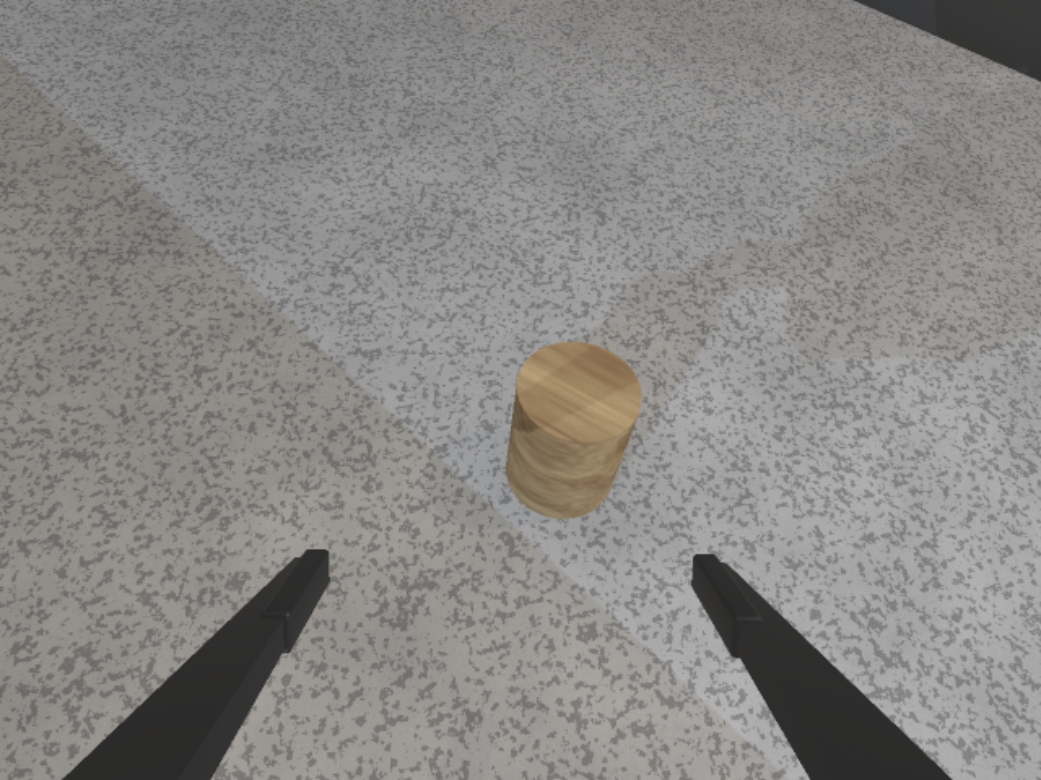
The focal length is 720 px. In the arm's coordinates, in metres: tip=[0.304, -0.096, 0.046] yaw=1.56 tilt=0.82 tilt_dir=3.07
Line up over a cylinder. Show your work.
Cylinder: at (570, 428)
Going straight down, the gripper lands at: (492, 671)
Offset right in the picture ≈ 0.019 m
Offset up in the picture ≈ 0.059 m
Picture right, in the arm's axes = (cos(yaw), sin(yaw)) = (cos(1.56), sin(1.56)) = (0.011, 1.000)
Picture up, in the arm's axes = (-sin(yaw), cos(yaw)) = (-1.000, 0.011)
Move = offset right × picture right + offset up × picture up = 0.019 × (0.011, 1.000) + 0.059 × (-1.000, 0.011) = (-0.059, 0.020) m
Goal = tip + move = (0.304, -0.096) + (-0.059, 0.020) = (0.245, -0.076) m
Distance to move = √((-0.059)² + 0.020²) = 0.062 m
Lined up before moving (within 0.02 m)? 0.062 ≥ 0.02, so no
